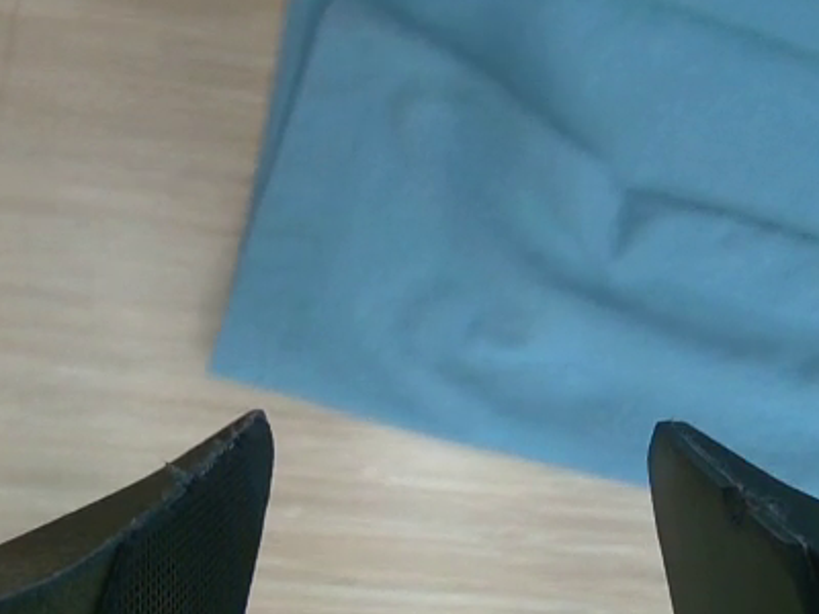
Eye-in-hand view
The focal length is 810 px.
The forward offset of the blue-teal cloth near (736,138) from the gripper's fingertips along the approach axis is 147 mm.
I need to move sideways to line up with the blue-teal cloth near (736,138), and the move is 91 mm to the right.
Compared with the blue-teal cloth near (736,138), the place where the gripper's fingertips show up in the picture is lower.
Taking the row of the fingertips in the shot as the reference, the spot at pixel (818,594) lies below it.
